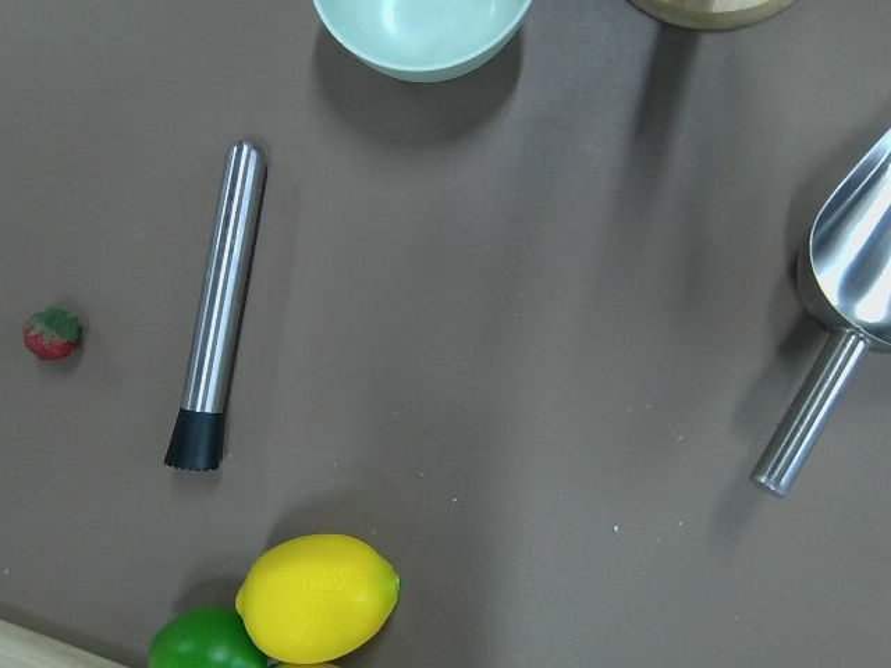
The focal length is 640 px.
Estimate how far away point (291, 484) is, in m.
0.404
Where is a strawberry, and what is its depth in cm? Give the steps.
Pixel: (52, 336)
Edges: (53, 306), (53, 359)
Apparent size = 359 - 306 = 53 px
Real size ~ 3.4 cm
Depth = focal length * real size / apparent size = 640 * 3.4 / 53 = 41.1 cm
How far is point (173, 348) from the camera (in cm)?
41.8
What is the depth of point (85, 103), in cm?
43.7
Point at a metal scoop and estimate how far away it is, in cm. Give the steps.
Pixel: (851, 279)
Edges: (814, 443), (880, 137)
Apparent size = sqrt((880 - 814)**2 + (443 - 137)**2) = 313 px
Real size ~ 17.4 cm
Depth = focal length * real size / apparent size = 640 * 17.4 / 313 = 35.6 cm
